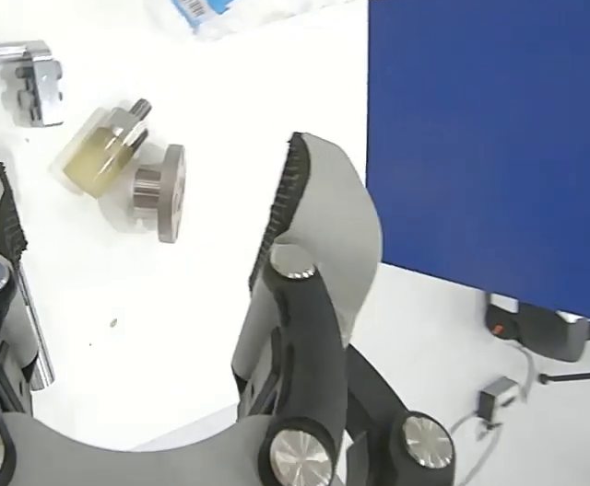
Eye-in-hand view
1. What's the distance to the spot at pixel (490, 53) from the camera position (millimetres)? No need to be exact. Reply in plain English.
The camera is separated from the spot at pixel (490, 53) by 583 mm.
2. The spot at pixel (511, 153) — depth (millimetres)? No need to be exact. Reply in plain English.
The depth of the spot at pixel (511, 153) is 605 mm.
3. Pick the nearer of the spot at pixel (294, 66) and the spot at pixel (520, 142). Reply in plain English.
Of the spot at pixel (520, 142) and the spot at pixel (294, 66), the one nearer the lens is the spot at pixel (294, 66).
